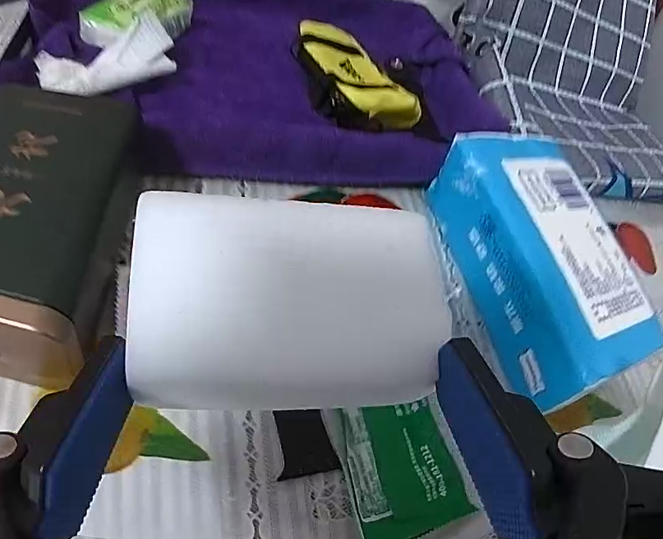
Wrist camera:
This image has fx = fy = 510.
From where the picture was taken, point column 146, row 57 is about 11.2in away.
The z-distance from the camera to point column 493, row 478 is 3.4in.
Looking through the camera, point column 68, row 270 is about 6.3in away.
